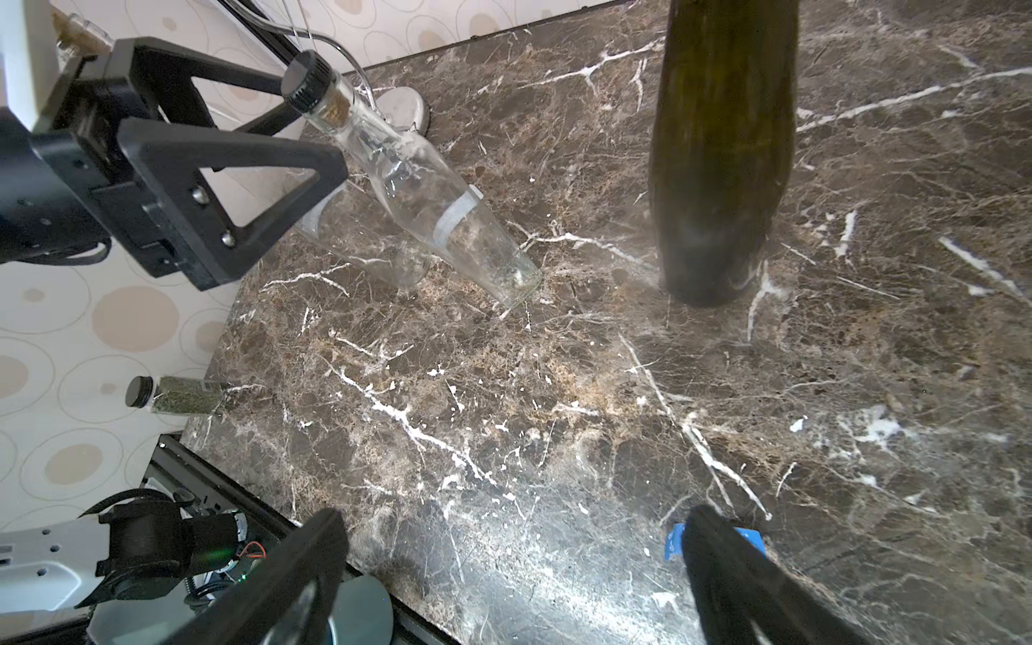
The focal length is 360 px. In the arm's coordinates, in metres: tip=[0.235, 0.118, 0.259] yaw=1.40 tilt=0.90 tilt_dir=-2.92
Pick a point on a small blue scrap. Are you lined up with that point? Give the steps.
Small blue scrap: at (672, 549)
Where the gripper would land if lowered straight down: (642, 481)
Error right in the picture ≈ 0.018 m
Error up in the picture ≈ -0.047 m
Picture right, in the arm's axes = (cos(yaw), sin(yaw)) = (cos(1.40), sin(1.40)) = (0.170, 0.985)
Picture up, in the arm's axes = (-sin(yaw), cos(yaw)) = (-0.985, 0.170)
Move = error right × picture right + error up × picture up = 0.018 × (0.170, 0.985) + (-0.047) × (-0.985, 0.170) = (0.049, 0.010) m
New position = tip + move = (0.235, 0.118) + (0.049, 0.010) = (0.284, 0.128) m
Distance to move = √(0.049² + 0.010²) = 0.050 m
Lined up (within 0.02 m)? 0.050 ≥ 0.02, so no
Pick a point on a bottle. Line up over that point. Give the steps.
Bottle: at (435, 207)
Where the gripper would land if lowered straight down: (642, 481)
Error right in the picture ≈ -0.101 m
Error up in the picture ≈ 0.172 m
Picture right, in the arm's axes = (cos(yaw), sin(yaw)) = (cos(1.40), sin(1.40)) = (0.170, 0.985)
Picture up, in the arm's axes = (-sin(yaw), cos(yaw)) = (-0.985, 0.170)
Move = error right × picture right + error up × picture up = -0.101 × (0.170, 0.985) + 0.172 × (-0.985, 0.170) = (-0.187, -0.070) m
New position = tip + move = (0.235, 0.118) + (-0.187, -0.070) = (0.048, 0.048) m
Distance to move = √((-0.187)² + (-0.070)²) = 0.200 m
Lined up before moving (within 0.02 m)? 0.200 ≥ 0.02, so no
